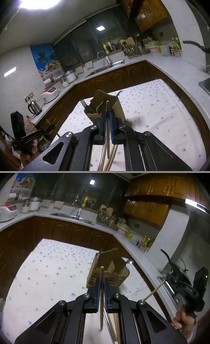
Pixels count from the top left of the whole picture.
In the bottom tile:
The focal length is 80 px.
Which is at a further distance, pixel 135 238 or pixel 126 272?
pixel 135 238

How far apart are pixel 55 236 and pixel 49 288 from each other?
1.178 m

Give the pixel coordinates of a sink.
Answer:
(73, 217)

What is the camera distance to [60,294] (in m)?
0.255

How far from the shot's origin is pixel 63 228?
112.4 centimetres

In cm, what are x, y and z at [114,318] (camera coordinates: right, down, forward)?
(5.3, 23.0, 25.1)

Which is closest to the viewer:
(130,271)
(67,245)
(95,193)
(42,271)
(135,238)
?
(42,271)

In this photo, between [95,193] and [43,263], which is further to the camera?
[95,193]

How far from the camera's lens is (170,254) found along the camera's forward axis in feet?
2.137

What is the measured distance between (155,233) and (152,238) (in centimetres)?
11.2

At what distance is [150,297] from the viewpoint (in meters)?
0.415

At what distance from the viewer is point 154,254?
86.6 centimetres

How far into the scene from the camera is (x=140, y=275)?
0.596 metres

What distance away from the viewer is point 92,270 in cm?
28.9

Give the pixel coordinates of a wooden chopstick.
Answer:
[101,304]

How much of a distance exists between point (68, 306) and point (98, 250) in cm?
146.2

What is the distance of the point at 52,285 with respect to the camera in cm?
26.8

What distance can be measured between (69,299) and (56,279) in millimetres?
108

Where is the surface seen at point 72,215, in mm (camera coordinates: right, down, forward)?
(-600, -918, 1458)

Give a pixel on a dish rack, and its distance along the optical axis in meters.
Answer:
[105,217], 1.477 meters

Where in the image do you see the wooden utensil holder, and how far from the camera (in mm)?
[111, 264], 321 mm

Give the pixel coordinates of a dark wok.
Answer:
(180,269)

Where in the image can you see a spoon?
(130, 262)
